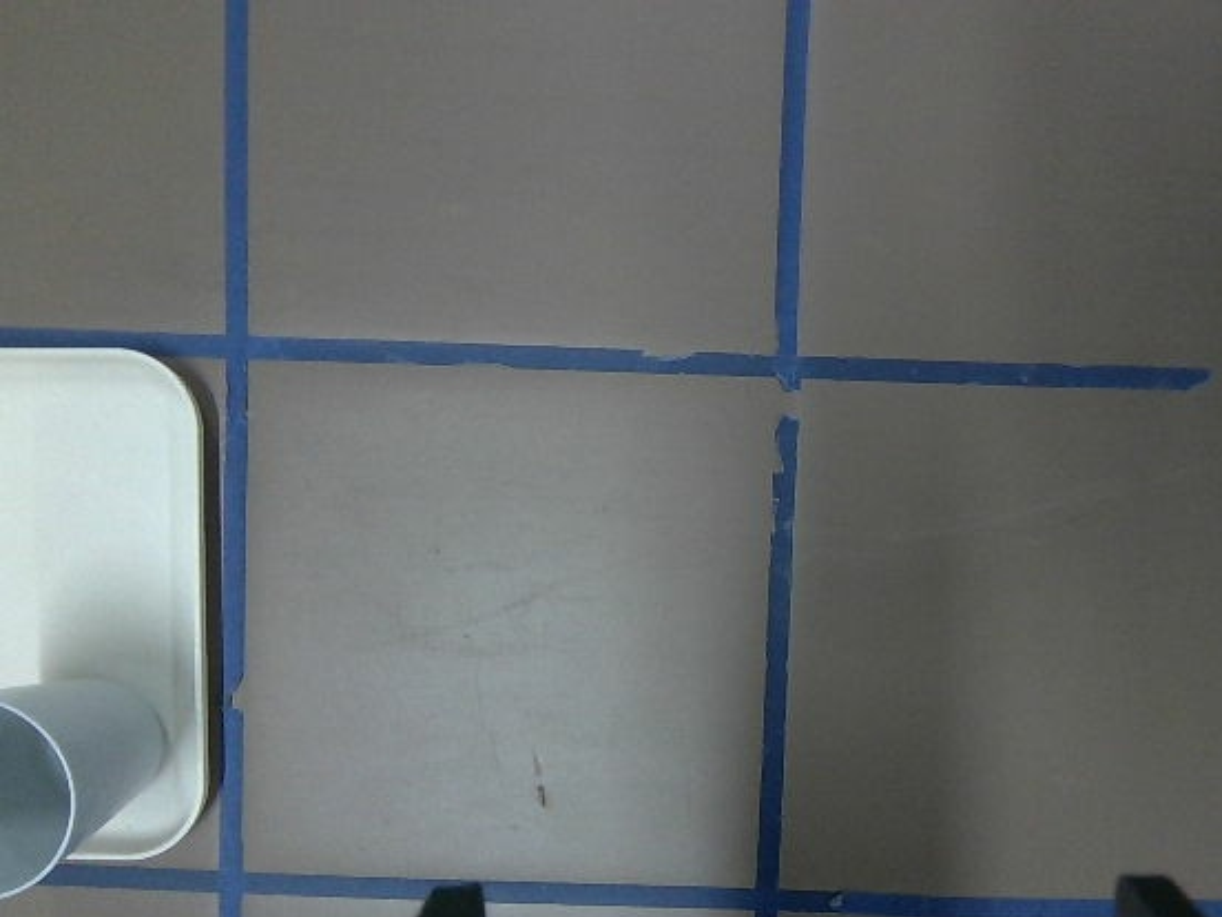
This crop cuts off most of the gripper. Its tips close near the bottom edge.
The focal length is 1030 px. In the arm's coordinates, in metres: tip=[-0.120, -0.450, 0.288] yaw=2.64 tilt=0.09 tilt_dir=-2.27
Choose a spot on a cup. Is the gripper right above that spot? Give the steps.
Cup: pixel (80, 740)
Where the gripper would land: (736, 649)
Offset right in the image ≈ -0.253 m
Offset up in the image ≈ -0.020 m
Image right, in the arm's axes = (cos(yaw), sin(yaw)) = (cos(2.64), sin(2.64)) = (-0.877, 0.481)
Image up, in the arm's axes = (-sin(yaw), cos(yaw)) = (-0.481, -0.877)
Move = offset right × image right + offset up × image up = -0.253 × (-0.877, 0.481) + (-0.020) × (-0.481, -0.877) = (0.232, -0.104) m
Target = tip + move = (-0.120, -0.450) + (0.232, -0.104) = (0.112, -0.554) m
Length of the move = √(0.232² + (-0.104)²) = 0.254 m
Lined up (within 0.02 m)? 0.254 ≥ 0.02, so no
